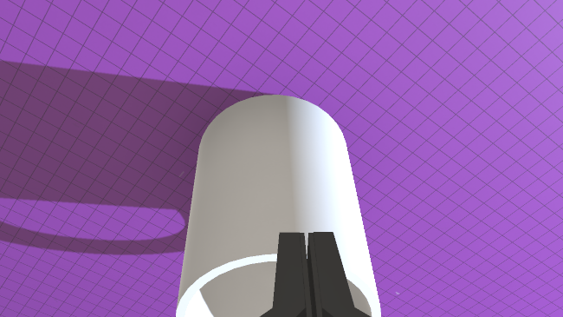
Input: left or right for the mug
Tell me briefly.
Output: The mug? left.
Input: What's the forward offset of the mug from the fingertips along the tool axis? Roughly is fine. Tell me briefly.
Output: 4 centimetres or so.
